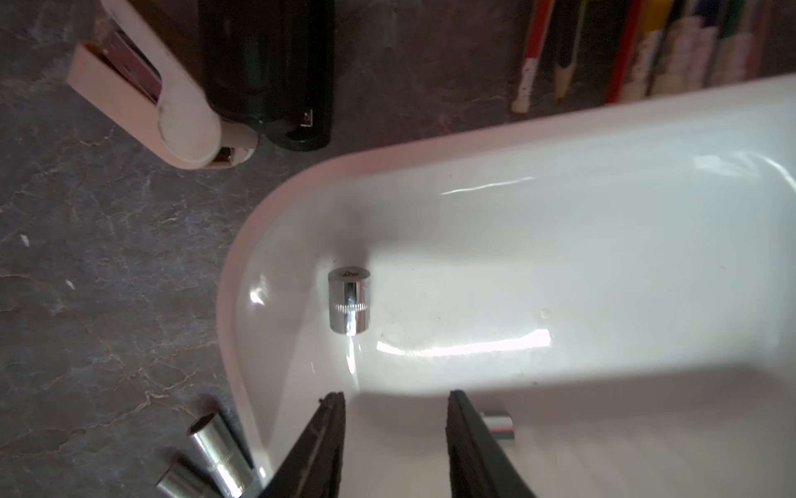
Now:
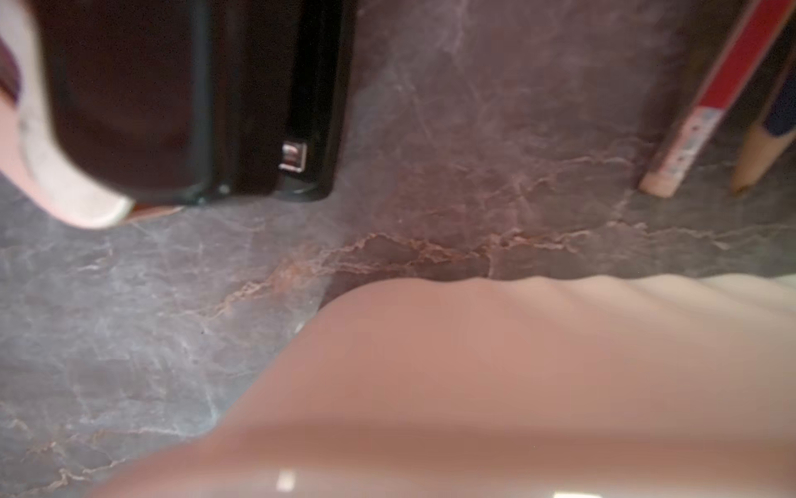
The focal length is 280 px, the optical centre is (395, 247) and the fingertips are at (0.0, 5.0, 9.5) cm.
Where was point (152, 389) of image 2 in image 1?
[215, 308]
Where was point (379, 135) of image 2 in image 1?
[355, 101]
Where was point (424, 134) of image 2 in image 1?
[382, 97]
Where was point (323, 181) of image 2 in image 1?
[324, 133]
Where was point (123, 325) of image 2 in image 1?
[193, 260]
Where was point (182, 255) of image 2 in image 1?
[234, 200]
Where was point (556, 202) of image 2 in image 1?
[467, 128]
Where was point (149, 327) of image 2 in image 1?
[212, 258]
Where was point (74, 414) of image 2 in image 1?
[157, 339]
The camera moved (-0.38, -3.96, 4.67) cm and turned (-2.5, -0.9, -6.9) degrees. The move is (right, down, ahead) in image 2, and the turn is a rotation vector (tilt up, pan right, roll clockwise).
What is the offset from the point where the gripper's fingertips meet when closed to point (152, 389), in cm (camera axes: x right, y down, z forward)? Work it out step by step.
Match in image 1: (215, 308)
Lens distortion: small
Without the rotation = (215, 308) rotated by (2.5, 0.9, 6.9) degrees = (217, 273)
Shift in y = 273 - 389 = -116 px
Pixels from centre = 273 - 247 = 26 px
Depth = (focal length * move down - pixels from centre * move ahead) / shift = (280 * (-3.96) - 26 * 4.67) / (-116) = (-1108.8 - 121.42) / (-116) = -1230.22 / (-116) = 10.6 cm
Right of the camera ~ -9.2 cm
Down from the camera ~ 5.1 cm
From the fingertips = (right, down, depth) - fingertips = (-9.2, 5.1, 10.6) - (0.0, 5.0, 9.5) = (-9.2, 0.1, 1.1) cm
Is that point where the fingertips would close? no
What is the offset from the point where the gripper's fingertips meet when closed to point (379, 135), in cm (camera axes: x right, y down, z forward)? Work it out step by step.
Match in image 1: (355, 101)
Lens distortion: small, but non-square pixels can throw off triangulation
Estimated depth ~ 7.6 cm
Right of the camera ~ -0.4 cm
Down from the camera ~ -2.9 cm
From the fingertips = (right, down, depth) - fingertips = (-0.4, -2.9, 7.6) - (0.0, 5.0, 9.5) = (-0.4, -7.9, -1.9) cm
Is that point where the fingertips would close? no
